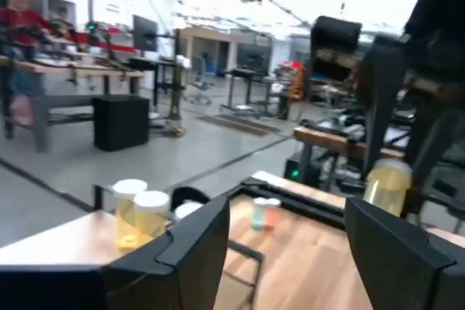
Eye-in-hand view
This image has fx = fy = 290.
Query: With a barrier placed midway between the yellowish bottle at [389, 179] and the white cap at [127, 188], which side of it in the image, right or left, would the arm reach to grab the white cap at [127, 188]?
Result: left
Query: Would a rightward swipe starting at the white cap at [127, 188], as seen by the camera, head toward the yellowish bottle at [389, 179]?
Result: yes
